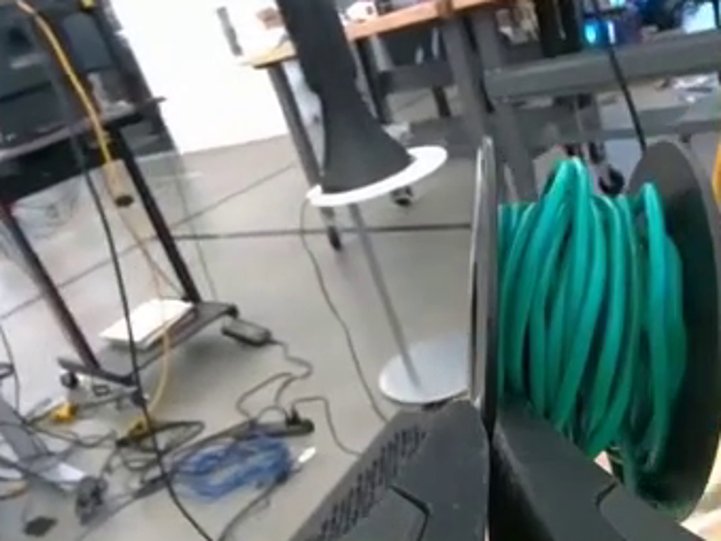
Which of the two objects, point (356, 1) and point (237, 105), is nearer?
point (356, 1)

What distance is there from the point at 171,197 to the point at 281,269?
222.9cm

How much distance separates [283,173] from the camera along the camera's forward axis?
520.5cm

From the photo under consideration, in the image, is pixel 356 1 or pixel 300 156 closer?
pixel 356 1

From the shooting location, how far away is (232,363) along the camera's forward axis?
267.6 cm

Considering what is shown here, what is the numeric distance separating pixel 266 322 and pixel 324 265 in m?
0.530

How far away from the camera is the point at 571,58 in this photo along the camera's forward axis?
226.1 centimetres

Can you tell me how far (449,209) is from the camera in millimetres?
3415

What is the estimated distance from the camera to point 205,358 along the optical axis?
9.133 feet

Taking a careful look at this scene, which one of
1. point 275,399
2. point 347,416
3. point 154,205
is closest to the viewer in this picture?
point 347,416

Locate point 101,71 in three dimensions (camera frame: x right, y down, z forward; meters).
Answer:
(-0.873, -0.670, 2.461)

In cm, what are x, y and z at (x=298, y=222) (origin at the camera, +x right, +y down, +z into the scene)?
(-34.2, -26.7, 400.3)

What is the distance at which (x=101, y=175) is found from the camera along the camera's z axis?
8.531 ft

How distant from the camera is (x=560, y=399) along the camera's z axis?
0.103m

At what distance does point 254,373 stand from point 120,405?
0.542 m

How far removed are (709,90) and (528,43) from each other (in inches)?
26.93

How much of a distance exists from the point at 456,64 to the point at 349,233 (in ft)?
4.308

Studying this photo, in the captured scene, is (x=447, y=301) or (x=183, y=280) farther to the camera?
(x=183, y=280)

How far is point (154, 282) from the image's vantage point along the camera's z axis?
3.288m

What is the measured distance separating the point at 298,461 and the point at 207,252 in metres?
2.423

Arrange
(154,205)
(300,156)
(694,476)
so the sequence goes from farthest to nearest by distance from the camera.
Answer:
(300,156) → (154,205) → (694,476)

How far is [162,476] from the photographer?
207.9 cm

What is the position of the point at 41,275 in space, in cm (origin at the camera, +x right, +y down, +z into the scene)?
(-115.6, 2.4, 262.2)
